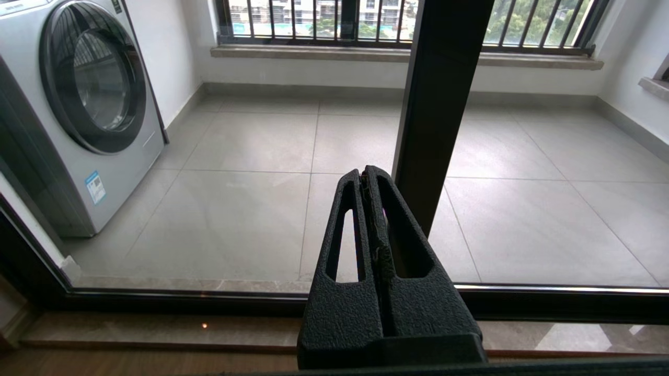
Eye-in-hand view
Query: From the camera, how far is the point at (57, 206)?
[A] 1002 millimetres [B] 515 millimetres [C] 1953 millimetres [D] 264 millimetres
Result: A
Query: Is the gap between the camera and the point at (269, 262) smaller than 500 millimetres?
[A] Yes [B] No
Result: B
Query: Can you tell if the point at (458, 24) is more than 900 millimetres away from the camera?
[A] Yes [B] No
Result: B
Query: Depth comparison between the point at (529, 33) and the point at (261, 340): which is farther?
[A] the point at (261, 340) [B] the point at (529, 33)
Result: B
